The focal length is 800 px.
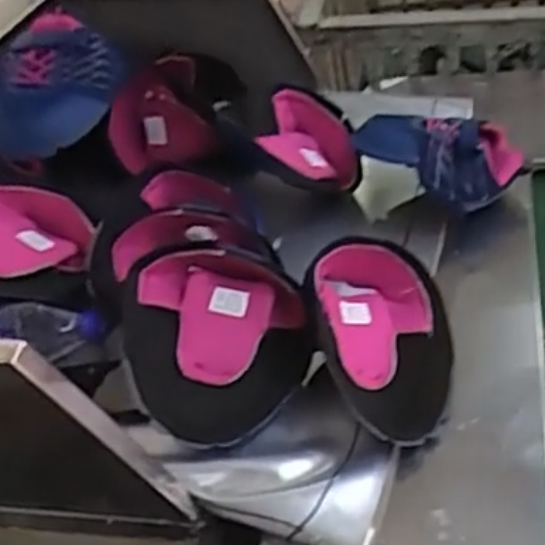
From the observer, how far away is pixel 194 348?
29.91 inches

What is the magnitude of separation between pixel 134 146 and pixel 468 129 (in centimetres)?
42.8

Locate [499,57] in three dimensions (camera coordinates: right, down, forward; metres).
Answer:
(0.335, -0.315, 1.167)

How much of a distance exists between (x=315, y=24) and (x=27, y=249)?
0.55m

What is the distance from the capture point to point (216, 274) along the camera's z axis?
78.4 centimetres

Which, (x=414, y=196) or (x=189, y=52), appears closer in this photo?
(x=414, y=196)

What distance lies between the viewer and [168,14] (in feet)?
3.62

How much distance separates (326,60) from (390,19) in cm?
13.1

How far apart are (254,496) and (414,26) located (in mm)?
766

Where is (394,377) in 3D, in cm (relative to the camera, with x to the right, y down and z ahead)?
(11.6, 9.9, 73.9)

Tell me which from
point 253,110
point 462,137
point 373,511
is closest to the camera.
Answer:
point 373,511

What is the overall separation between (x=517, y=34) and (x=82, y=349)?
73.8 centimetres

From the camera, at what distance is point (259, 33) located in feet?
3.56

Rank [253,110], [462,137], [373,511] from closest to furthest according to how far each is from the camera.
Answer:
[373,511] → [462,137] → [253,110]

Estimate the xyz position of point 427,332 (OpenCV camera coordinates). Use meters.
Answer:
(0.155, 0.060, 0.783)

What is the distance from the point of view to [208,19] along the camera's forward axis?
108.8 cm

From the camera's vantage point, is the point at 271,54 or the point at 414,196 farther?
the point at 271,54

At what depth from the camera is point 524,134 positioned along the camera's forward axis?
1055 millimetres

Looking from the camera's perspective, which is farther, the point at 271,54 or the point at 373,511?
the point at 271,54

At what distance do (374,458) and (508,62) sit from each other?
0.74m

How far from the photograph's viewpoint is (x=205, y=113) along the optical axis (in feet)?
3.31

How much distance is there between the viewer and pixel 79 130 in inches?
37.52

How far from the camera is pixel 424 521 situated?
0.64 meters
